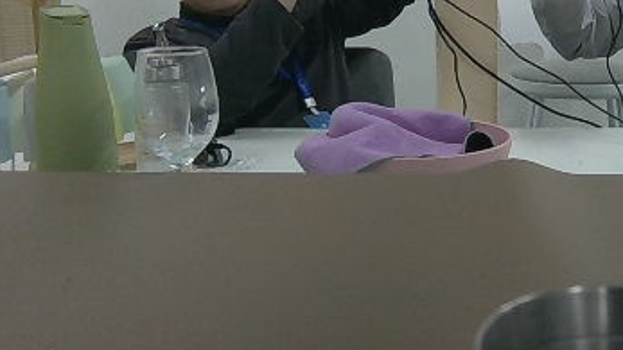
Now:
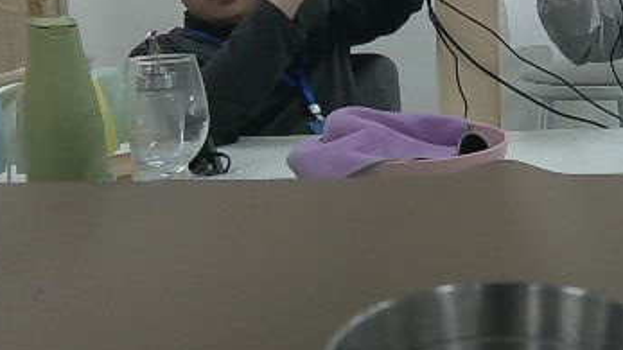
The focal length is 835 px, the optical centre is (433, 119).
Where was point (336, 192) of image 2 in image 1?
[350, 188]
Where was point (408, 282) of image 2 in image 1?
[431, 278]
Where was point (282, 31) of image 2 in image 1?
[281, 24]
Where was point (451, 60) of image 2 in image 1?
[451, 57]
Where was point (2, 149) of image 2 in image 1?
[8, 137]
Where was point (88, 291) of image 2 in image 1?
[117, 281]
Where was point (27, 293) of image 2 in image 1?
[56, 282]
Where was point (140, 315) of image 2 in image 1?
[172, 305]
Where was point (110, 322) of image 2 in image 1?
[143, 312]
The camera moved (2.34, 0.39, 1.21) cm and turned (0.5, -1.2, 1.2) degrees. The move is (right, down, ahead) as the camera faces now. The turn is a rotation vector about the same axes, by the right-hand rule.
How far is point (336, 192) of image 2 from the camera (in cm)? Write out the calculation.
In image 1: (350, 188)
Lens distortion: small
With the camera's turn undone = (350, 188) rotated by (-0.5, 1.2, -1.2) degrees = (369, 197)
Parallax in x = 369 - 336 = 33 px
Pixels from centre = 369 - 433 = -64 px
Depth = (focal length · move right - pixels from centre · move ahead) / parallax = (835 · 2.34 - (-64) · 1.21) / 33 = (1953.9 - (-77.44)) / 33 = 2031.34 / 33 = 61.6 cm
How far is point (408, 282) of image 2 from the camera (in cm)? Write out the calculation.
In image 1: (431, 278)
Lens distortion: small
With the camera's turn undone = (431, 278) rotated by (-0.5, 1.2, -1.2) degrees = (452, 285)
Parallax in x = 452 - 408 = 44 px
Pixels from centre = 452 - 433 = 19 px
Depth = (focal length · move right - pixels from centre · move ahead) / parallax = (835 · 2.34 - 19 · 1.21) / 44 = (1953.9 - 22.99) / 44 = 1930.91 / 44 = 43.9 cm
